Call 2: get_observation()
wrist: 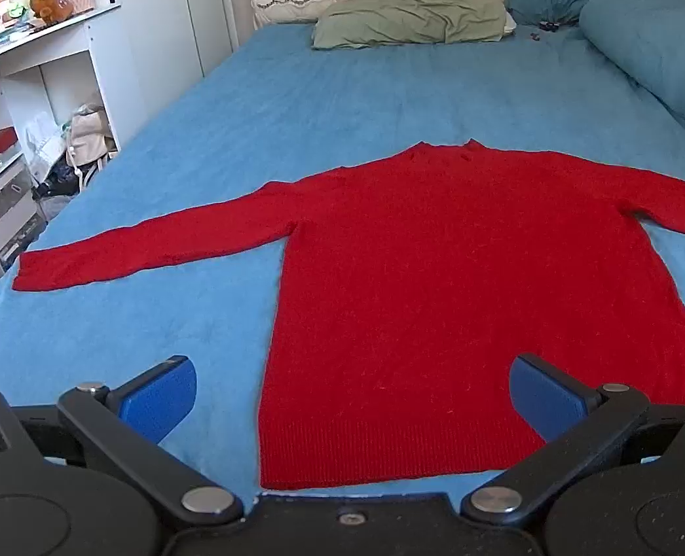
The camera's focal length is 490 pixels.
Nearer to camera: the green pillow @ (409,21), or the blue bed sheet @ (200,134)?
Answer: The blue bed sheet.
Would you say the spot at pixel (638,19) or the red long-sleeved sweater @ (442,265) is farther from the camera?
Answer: The spot at pixel (638,19).
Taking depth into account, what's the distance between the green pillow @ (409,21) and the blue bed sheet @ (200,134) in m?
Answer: 0.830m.
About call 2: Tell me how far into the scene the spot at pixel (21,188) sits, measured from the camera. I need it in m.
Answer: 1.153m.
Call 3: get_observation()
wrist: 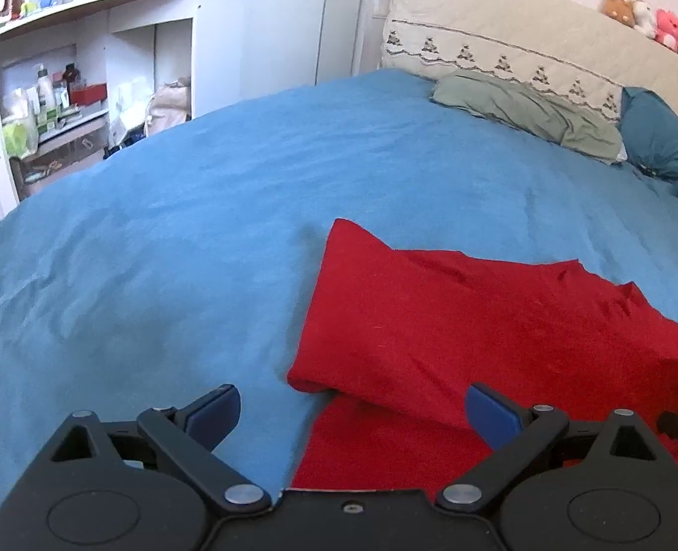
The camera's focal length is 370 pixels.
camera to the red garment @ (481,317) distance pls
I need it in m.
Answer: 0.276m.
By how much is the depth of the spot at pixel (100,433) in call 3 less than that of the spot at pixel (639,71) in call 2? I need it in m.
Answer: 0.831m.
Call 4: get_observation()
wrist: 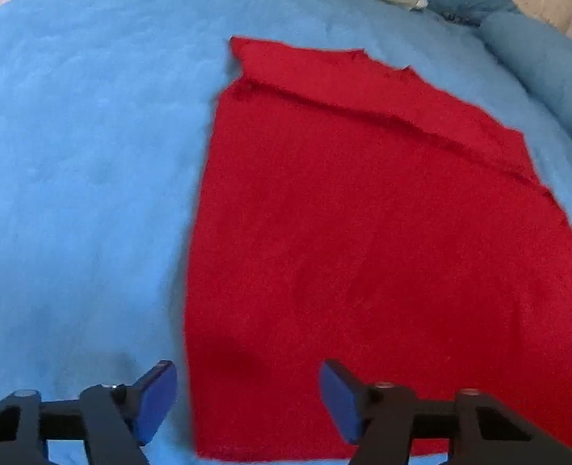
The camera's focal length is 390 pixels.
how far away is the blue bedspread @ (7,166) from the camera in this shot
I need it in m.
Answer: 0.247m.
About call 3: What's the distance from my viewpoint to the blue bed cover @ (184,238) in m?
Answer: 0.322m.
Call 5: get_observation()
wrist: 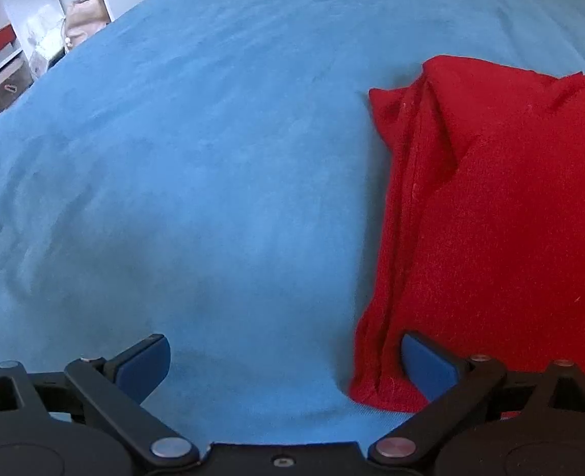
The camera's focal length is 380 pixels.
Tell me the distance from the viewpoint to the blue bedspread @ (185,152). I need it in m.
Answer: 0.253m.
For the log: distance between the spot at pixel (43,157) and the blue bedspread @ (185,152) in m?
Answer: 0.143m.
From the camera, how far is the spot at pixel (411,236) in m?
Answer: 0.175m.
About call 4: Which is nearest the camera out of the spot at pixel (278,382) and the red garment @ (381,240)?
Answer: The spot at pixel (278,382).
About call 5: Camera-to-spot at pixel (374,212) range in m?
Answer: 0.202m.
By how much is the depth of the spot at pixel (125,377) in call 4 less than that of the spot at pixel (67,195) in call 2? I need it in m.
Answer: 1.027m.
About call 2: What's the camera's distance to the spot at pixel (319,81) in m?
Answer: 1.161m.
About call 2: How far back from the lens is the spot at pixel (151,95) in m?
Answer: 1.315m.
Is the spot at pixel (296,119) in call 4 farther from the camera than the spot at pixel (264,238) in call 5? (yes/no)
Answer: Yes.
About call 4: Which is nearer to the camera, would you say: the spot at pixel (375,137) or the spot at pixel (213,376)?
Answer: The spot at pixel (213,376).
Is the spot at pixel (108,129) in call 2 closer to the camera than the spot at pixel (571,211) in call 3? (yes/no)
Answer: No.
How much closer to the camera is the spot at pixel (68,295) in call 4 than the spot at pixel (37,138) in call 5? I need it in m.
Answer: 0.093m.
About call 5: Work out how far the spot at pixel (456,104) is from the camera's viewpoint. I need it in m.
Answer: 0.223m.
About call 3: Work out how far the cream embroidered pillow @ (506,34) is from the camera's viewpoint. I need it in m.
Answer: 1.112m.
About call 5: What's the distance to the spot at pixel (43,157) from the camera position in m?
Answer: 0.273m.
